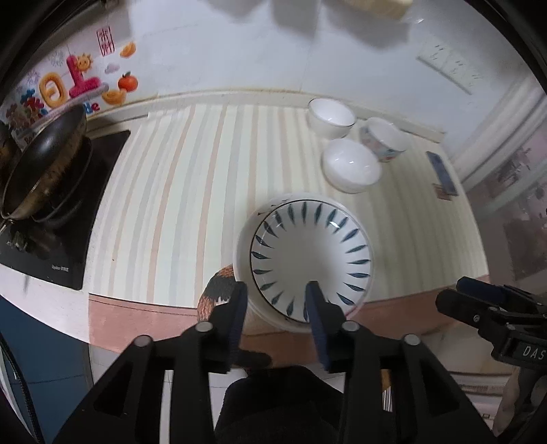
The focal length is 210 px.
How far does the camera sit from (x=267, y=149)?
0.41 m

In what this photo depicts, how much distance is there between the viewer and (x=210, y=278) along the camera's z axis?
0.974 feet

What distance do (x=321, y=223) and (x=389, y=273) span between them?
0.16m

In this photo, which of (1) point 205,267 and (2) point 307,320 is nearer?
(2) point 307,320

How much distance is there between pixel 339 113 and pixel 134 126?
0.52 meters

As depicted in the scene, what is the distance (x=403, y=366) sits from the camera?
0.05 meters

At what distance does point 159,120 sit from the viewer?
41.8cm

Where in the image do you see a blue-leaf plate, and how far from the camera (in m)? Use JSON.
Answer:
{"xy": [311, 253], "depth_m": 0.311}

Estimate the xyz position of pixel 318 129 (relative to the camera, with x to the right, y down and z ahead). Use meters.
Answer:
(0.093, -0.226, 0.419)

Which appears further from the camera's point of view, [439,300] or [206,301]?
[206,301]

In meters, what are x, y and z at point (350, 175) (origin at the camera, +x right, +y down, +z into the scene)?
(0.140, -0.106, 0.370)

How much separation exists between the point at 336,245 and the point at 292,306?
0.12 metres

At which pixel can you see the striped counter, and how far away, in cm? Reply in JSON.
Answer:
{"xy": [177, 191], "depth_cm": 34.6}

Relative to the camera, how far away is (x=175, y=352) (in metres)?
0.07

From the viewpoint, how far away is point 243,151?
39.7 centimetres

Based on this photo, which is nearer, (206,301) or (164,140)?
(206,301)

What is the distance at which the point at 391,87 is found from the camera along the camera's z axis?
397 mm

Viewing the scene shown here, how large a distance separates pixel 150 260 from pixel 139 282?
0.138ft

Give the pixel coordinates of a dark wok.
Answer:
[44,161]

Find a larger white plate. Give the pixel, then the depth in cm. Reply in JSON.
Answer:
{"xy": [244, 246], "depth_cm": 27.4}

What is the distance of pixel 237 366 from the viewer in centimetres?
25.1
